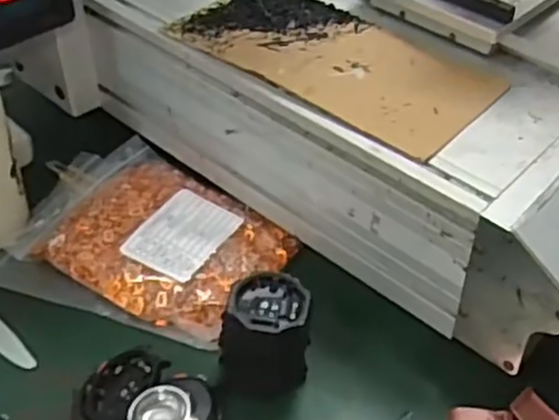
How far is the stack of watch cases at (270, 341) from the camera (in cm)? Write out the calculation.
Edge pixels: (265, 271), (265, 395)
Real span: about 8.1 cm
Apparent span = 395 - 271 = 124 px
Focal length: about 710 px
Depth = focal length * real span / apparent span = 710 * 8.1 / 124 = 46.4 cm
